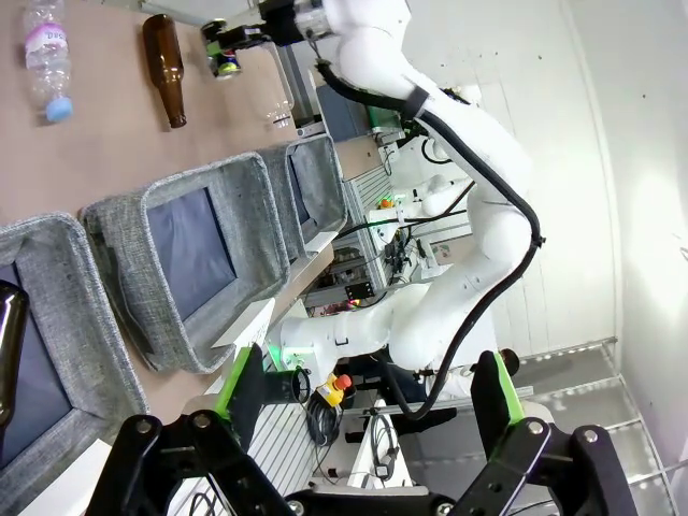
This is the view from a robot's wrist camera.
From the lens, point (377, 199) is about 216 cm away.
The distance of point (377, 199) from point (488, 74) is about 129 cm.
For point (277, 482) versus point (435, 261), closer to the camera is point (277, 482).
